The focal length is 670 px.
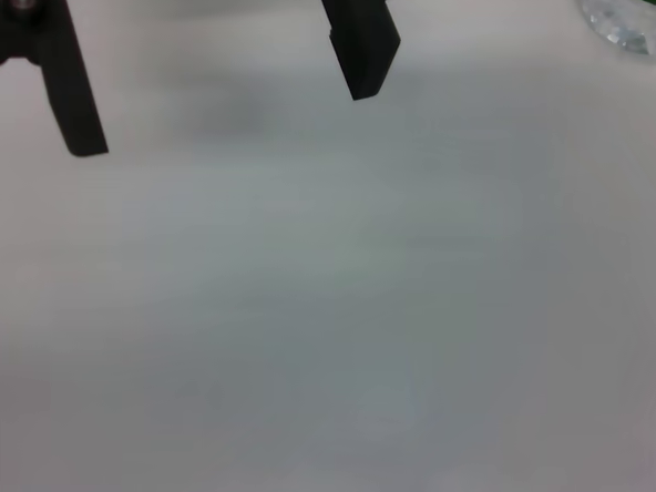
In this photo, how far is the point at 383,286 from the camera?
0.737 feet

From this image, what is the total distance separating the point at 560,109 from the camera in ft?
0.831

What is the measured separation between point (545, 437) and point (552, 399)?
0.47 inches

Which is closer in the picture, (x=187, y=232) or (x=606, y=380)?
(x=606, y=380)

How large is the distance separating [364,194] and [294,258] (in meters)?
0.035

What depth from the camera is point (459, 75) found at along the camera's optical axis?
0.861ft

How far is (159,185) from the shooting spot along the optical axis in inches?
9.70

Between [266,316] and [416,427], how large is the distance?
60 mm

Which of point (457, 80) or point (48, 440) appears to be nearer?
point (48, 440)

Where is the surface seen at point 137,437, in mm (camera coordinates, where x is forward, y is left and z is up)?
(206, 58, -58)

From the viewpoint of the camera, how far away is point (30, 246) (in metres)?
0.237

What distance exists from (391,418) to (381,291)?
0.138ft

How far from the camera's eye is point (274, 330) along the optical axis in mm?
219

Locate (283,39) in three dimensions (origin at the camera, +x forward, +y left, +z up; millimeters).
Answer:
(275, 18, 84)

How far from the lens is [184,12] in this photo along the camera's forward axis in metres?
0.283

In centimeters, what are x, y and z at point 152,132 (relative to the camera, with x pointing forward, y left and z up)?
(25.7, 6.6, 4.3)

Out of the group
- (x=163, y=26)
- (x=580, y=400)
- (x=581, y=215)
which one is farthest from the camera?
(x=163, y=26)

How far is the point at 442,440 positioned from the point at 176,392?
84 mm

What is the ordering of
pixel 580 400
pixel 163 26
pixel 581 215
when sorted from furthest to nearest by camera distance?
pixel 163 26 → pixel 581 215 → pixel 580 400

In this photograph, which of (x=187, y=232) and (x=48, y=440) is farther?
(x=187, y=232)

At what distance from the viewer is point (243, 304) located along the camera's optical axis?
8.82 inches

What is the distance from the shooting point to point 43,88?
0.882ft

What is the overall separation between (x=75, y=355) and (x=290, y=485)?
3.21 inches
